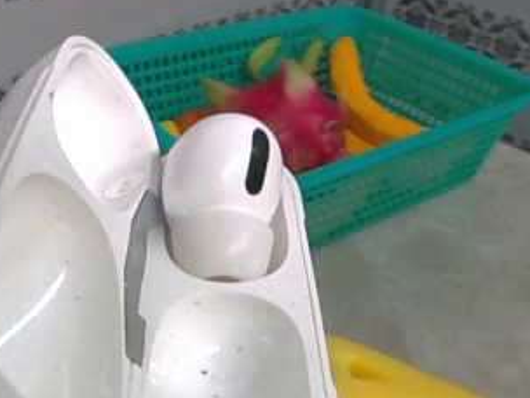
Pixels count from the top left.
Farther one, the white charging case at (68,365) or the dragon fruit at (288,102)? dragon fruit
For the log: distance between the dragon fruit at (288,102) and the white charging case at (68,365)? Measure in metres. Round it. 0.51
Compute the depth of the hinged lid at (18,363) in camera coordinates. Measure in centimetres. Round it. 5
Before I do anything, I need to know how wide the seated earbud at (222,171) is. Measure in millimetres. 14
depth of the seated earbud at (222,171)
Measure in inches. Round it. 3
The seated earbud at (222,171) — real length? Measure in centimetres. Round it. 2
